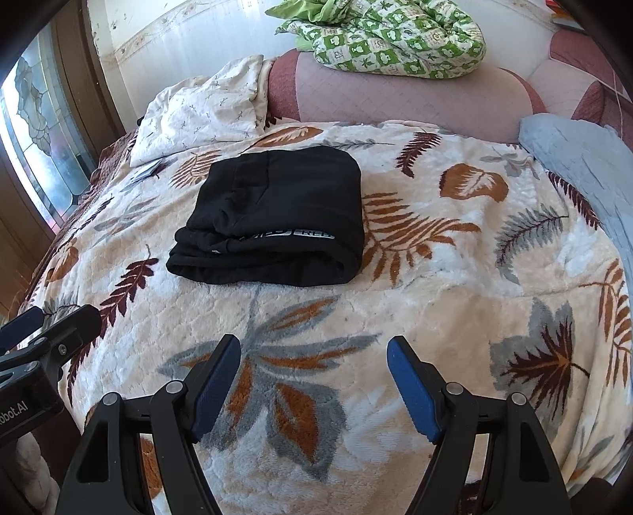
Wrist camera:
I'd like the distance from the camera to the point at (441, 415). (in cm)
The depth is 6.1 cm.
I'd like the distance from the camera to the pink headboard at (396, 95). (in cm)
The depth is 42.0 cm.
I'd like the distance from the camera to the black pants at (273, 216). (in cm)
The depth is 19.0 cm.
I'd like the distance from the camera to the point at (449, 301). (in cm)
The depth is 14.6 cm.
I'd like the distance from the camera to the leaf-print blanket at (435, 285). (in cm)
The depth is 15.4 cm.
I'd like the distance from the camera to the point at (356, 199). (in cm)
The depth is 20.8 cm.
